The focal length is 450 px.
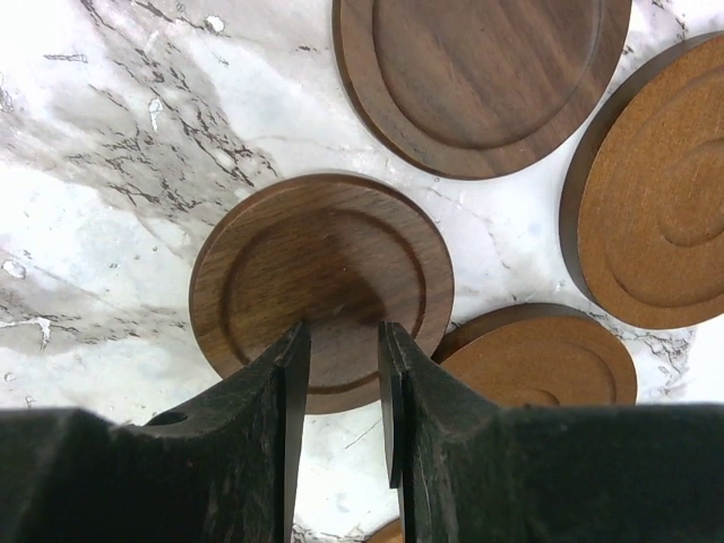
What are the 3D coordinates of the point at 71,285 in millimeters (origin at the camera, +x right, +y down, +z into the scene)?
(-92, 4, 138)

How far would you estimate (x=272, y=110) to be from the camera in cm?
13.0

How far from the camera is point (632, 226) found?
0.527 feet

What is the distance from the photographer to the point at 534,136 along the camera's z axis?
141 mm

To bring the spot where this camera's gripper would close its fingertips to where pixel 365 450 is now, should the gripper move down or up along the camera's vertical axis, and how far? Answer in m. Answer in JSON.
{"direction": "down", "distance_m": 0.057}

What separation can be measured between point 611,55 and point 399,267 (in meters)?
0.093

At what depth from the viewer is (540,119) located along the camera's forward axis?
0.460 feet

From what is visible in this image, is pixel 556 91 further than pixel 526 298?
No

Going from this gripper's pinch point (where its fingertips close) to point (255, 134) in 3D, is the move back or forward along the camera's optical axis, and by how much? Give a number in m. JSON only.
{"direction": "back", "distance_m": 0.018}

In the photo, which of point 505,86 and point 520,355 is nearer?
point 505,86

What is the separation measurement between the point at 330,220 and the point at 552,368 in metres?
0.110

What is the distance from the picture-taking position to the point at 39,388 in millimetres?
149

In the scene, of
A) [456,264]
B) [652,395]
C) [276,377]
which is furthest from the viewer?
[652,395]

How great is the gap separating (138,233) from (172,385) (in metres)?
0.057

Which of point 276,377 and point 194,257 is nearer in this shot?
point 276,377

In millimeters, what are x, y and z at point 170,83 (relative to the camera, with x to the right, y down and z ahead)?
(-53, -52, 122)

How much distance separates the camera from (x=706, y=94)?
0.146 meters

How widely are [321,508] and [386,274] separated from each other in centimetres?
11.8

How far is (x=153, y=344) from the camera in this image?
5.95 inches

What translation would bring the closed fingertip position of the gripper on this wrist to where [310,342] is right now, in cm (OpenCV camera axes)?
(-1.2, 0.5, 0.4)

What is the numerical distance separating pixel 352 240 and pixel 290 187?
26mm

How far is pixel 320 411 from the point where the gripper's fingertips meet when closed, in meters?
0.040

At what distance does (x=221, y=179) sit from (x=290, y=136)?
0.025 m

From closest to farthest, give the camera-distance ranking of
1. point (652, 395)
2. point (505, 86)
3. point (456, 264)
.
point (505, 86), point (456, 264), point (652, 395)

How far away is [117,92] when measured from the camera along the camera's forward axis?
0.394ft

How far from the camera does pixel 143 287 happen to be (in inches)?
5.62

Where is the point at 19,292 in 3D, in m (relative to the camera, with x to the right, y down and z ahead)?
(-0.106, 0.006, 0.136)
